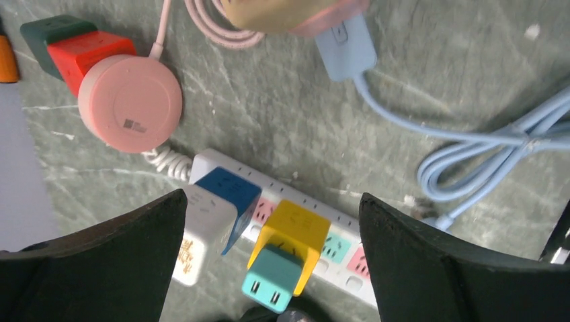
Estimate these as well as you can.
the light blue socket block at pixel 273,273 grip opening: 4 cm
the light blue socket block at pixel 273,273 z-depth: 24 cm
